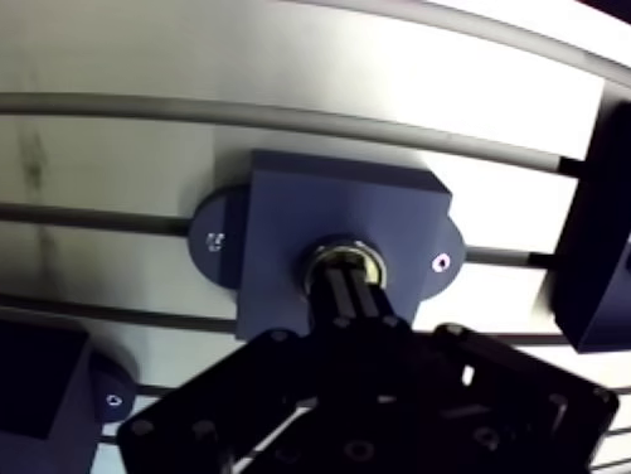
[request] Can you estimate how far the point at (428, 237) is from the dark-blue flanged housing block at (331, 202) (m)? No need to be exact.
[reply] 0.04 m.
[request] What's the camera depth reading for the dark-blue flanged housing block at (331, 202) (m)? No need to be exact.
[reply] 0.17 m.
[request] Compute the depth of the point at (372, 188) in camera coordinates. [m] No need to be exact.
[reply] 0.17 m.
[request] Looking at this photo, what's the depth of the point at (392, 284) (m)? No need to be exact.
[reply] 0.19 m.
